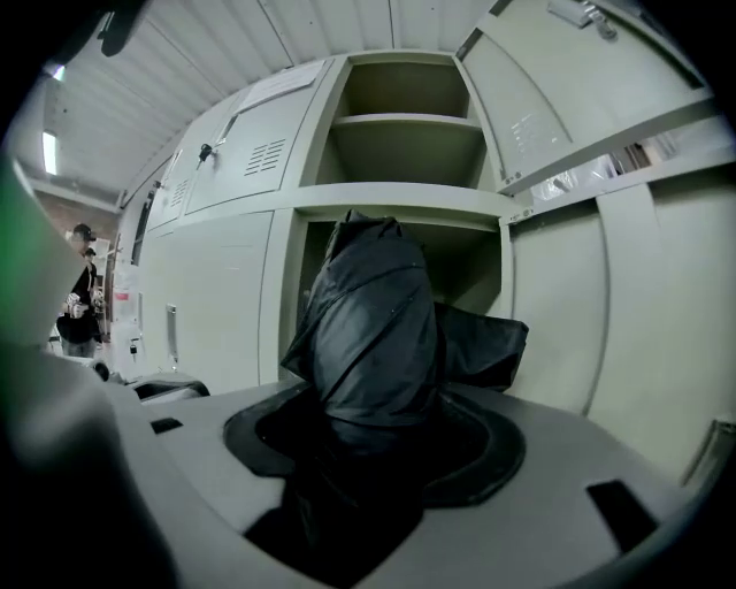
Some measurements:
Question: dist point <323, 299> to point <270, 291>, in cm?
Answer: About 13.2 cm

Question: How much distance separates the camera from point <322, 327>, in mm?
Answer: About 95 mm

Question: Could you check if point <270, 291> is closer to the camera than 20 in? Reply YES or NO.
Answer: YES

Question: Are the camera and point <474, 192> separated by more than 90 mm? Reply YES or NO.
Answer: YES

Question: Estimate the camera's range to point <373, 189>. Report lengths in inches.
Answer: About 7.1 in

